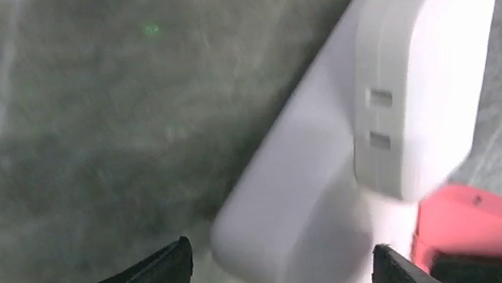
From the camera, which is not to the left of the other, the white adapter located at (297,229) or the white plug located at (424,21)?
the white plug
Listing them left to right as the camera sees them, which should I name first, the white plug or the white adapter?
the white adapter
